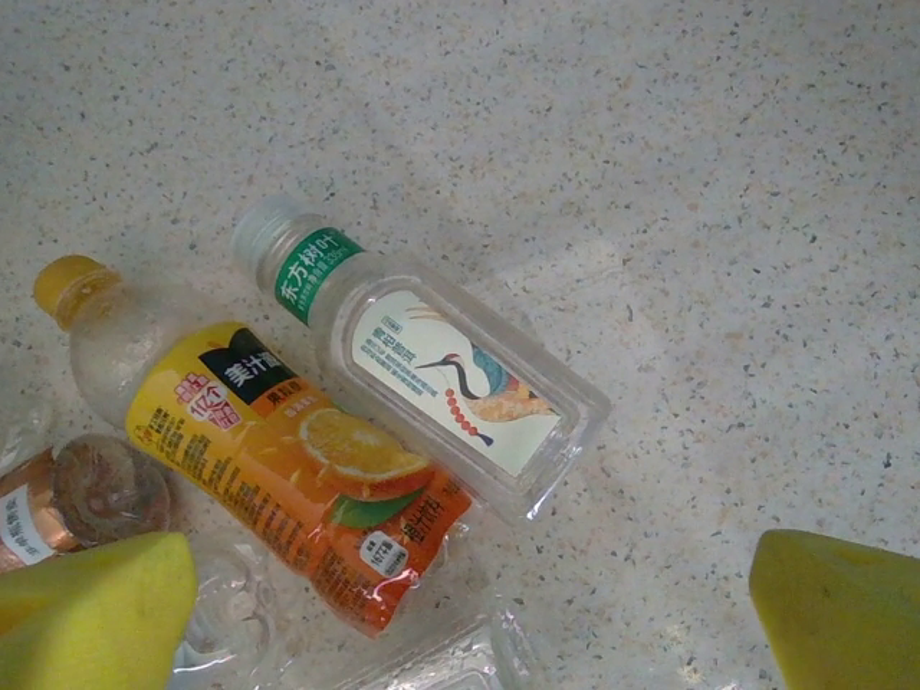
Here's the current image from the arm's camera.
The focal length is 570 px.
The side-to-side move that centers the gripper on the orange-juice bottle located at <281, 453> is 0.06 m to the left.
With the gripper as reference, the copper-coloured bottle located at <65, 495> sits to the left.
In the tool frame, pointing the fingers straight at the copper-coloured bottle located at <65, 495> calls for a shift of 0.15 m to the left and 0.07 m down.
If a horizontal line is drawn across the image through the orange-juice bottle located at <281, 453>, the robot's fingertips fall below it.
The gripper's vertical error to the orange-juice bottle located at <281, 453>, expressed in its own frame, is 0.05 m down.
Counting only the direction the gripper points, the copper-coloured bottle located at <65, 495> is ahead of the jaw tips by 0.09 m.
